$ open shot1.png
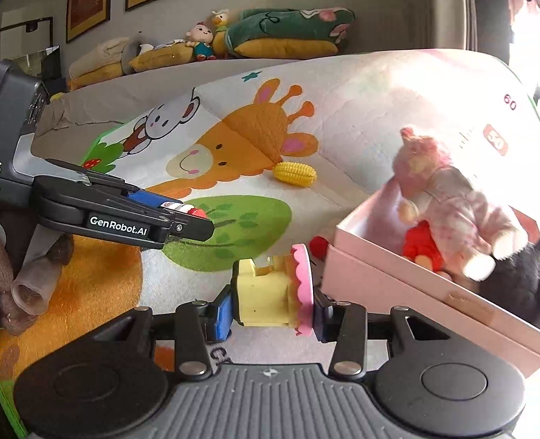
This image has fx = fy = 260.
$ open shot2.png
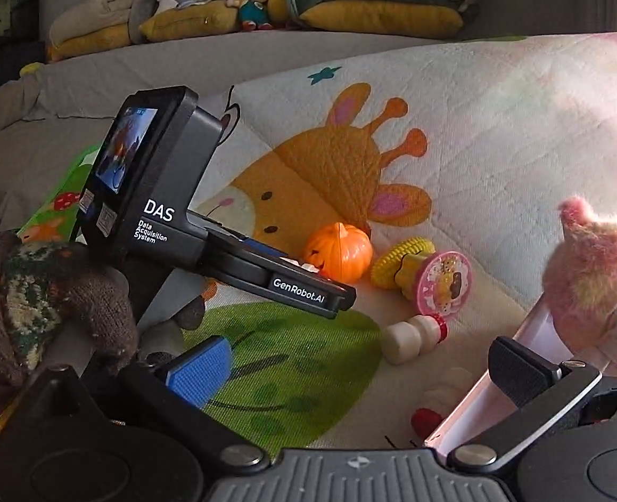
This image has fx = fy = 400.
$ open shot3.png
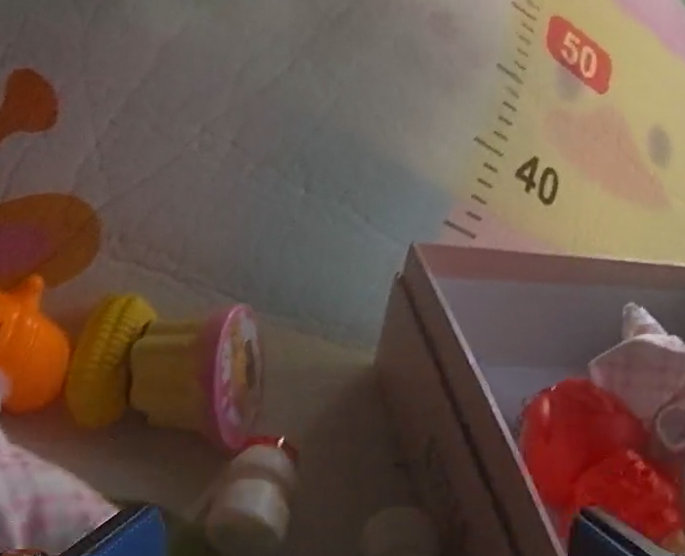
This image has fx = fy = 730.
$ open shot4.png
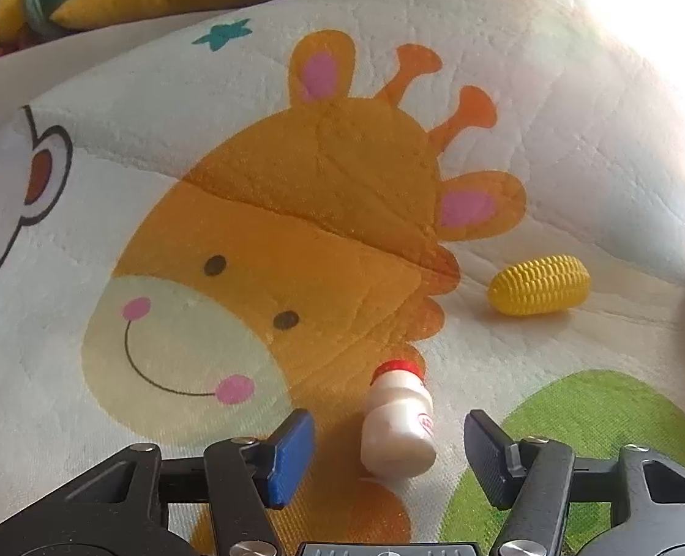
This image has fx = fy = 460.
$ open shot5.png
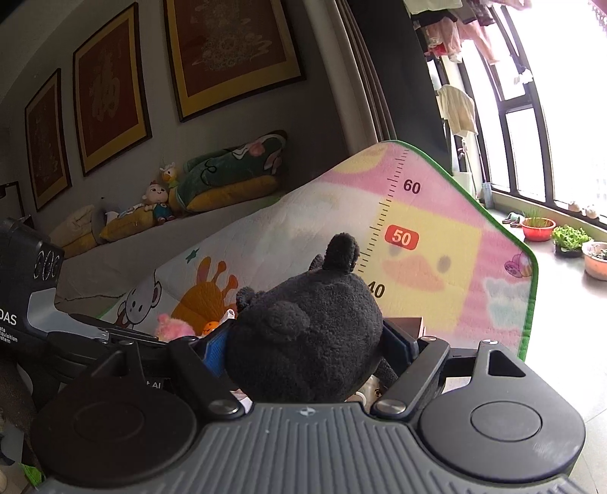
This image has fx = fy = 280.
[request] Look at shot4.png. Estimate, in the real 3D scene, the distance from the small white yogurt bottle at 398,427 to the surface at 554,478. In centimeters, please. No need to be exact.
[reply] ~7 centimeters
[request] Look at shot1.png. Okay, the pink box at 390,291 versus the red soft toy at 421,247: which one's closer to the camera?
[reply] the pink box
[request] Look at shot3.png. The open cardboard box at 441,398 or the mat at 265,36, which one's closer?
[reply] the open cardboard box
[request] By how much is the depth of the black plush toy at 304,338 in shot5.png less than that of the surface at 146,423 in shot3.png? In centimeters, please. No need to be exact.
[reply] 18 centimeters
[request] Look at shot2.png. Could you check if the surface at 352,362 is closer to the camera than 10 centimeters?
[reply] no
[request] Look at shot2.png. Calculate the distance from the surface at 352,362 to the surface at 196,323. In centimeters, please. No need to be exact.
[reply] ~11 centimeters
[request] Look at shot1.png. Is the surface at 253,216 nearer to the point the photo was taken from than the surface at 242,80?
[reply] yes
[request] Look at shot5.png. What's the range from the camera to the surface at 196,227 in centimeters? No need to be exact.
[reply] ~122 centimeters
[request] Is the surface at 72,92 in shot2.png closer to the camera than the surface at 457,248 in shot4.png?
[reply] no
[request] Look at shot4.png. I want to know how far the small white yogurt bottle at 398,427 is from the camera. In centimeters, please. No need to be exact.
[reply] ~14 centimeters
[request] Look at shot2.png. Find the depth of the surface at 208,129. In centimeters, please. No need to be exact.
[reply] ~17 centimeters
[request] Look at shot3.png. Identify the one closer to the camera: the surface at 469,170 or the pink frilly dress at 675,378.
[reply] the pink frilly dress at 675,378
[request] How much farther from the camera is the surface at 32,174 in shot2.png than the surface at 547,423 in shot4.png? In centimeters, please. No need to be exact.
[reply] 86 centimeters
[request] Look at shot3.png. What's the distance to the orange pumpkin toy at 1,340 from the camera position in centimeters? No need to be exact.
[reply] ~24 centimeters
